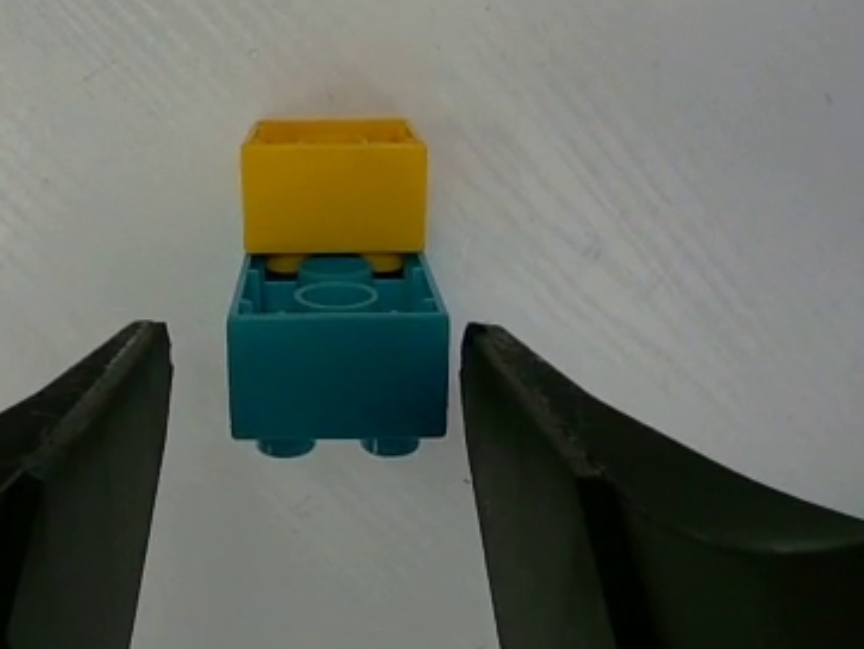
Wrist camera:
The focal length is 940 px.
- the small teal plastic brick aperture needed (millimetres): 31
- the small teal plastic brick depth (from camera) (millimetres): 134
